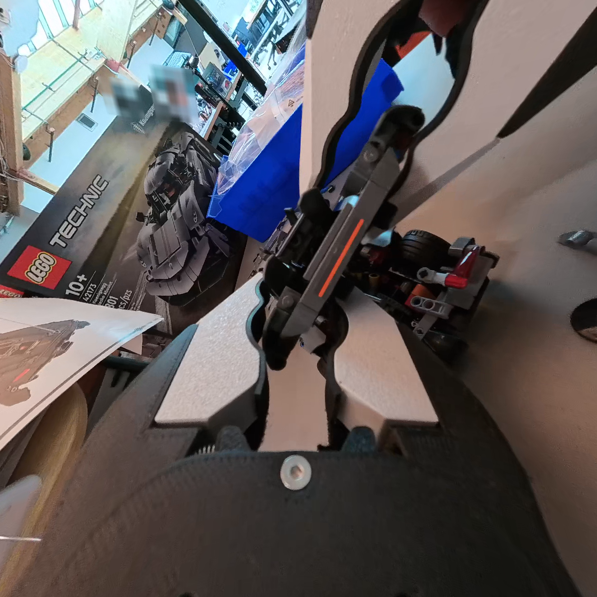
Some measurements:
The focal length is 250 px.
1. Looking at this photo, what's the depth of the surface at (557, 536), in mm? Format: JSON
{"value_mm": 109}
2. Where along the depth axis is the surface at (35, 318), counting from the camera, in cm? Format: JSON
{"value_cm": 21.8}
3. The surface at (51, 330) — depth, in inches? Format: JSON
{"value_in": 8.2}
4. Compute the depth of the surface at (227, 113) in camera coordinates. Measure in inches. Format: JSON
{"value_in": 101.5}
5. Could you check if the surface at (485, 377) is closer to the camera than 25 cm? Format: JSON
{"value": true}
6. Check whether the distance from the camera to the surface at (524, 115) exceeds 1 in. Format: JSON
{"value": true}
